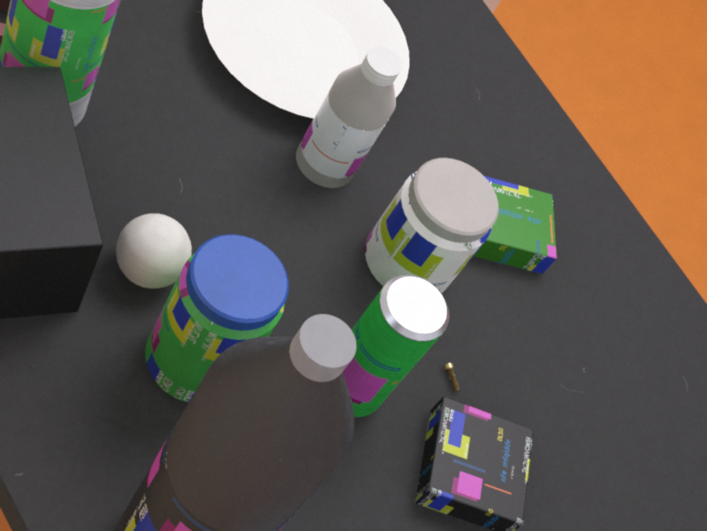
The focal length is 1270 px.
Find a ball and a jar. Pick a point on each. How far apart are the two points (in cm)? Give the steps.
Ball: at (153, 250), depth ≈ 93.2 cm
Jar: at (433, 224), depth ≈ 97.9 cm
Gap in the image plane ≈ 21.0 cm
Depth gap = 97.9 - 93.2 = 4.7 cm
Straight-line distance = sqrt(gap in the image plane^2 + depth gap^2) = sqrt(21.0^2 + 4.7^2) = 21.5 cm
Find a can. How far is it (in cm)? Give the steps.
Location: (393, 339)
Edge pixels: (359, 320), (412, 366)
Size in pixels = sqrt((412 - 359)^2 + (366 - 320)^2) = 70 px
True size ≈ 5.1 cm
Depth = focal length * true size / size in pixels = 1270 * 5.1 / 70 = 92.5 cm
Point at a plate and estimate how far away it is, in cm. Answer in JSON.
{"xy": [300, 44], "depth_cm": 116.5}
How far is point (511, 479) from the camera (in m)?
0.972
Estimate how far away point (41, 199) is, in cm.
86.8
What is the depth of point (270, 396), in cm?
64.6
